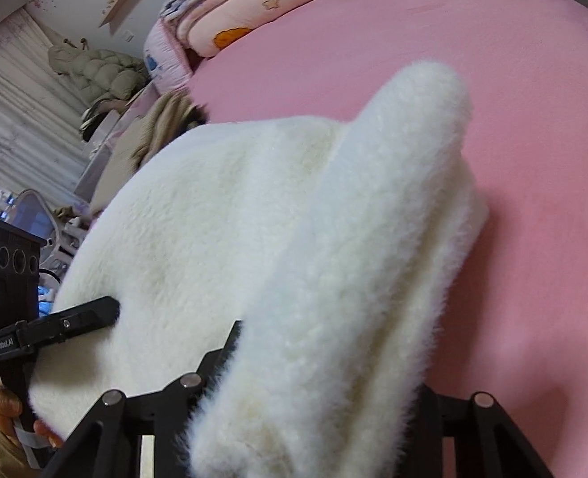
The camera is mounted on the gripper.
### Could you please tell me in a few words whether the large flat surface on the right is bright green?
No, it is pink.

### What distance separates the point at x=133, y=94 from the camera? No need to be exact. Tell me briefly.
Looking through the camera, the point at x=133, y=94 is about 1402 mm away.

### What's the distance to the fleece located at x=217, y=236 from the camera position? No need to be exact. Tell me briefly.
From the lens, the fleece located at x=217, y=236 is about 169 mm away.

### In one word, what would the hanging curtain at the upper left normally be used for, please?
Privacy

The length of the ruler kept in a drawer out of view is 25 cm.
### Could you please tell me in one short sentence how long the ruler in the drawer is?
The ruler in the drawer is 25 cm long.

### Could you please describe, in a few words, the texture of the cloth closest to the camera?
Soft, fuzzy and fleecy.

